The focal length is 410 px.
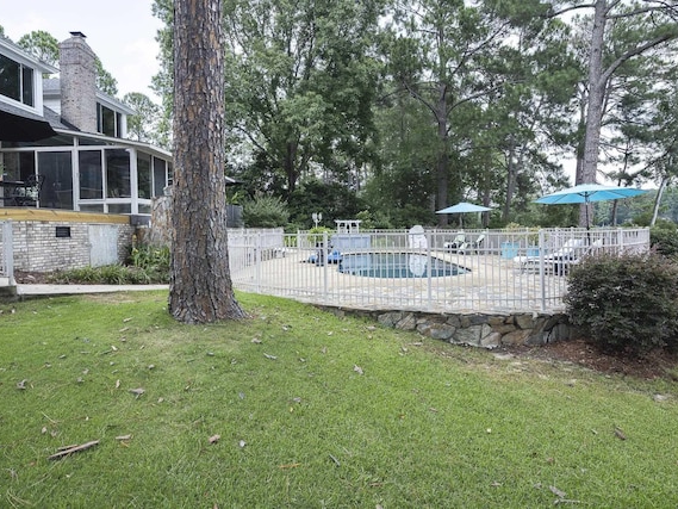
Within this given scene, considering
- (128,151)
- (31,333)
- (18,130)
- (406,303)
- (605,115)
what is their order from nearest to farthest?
(31,333)
(406,303)
(18,130)
(128,151)
(605,115)

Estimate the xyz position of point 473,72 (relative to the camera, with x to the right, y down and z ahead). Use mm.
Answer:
(7496, -10141, 22888)

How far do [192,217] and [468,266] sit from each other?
3876mm

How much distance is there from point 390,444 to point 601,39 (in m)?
17.1

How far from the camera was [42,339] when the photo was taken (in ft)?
14.0

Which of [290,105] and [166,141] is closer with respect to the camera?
[290,105]

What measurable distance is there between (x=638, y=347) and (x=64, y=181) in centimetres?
1480

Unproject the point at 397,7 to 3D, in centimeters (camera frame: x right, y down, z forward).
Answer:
(320, -1348, 2258)

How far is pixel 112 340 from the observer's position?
421 centimetres

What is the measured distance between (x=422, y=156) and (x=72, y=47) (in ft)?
54.1

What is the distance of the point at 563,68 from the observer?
19.2 m

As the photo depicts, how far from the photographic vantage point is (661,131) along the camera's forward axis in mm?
23180

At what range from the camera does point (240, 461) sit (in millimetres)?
2555

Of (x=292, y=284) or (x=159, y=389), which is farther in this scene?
(x=292, y=284)

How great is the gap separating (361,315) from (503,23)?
2009 centimetres

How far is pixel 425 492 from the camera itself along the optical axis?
2.37 metres

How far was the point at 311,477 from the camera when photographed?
2.46 meters

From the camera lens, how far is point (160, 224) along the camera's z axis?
35.5ft

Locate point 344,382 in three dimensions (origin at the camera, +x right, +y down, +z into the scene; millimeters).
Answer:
(55, 1151, 3742)

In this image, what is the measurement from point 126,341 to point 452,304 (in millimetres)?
4181

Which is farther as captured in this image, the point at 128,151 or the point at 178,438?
the point at 128,151

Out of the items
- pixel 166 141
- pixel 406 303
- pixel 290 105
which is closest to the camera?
pixel 406 303

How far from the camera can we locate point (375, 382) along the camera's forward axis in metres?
3.83
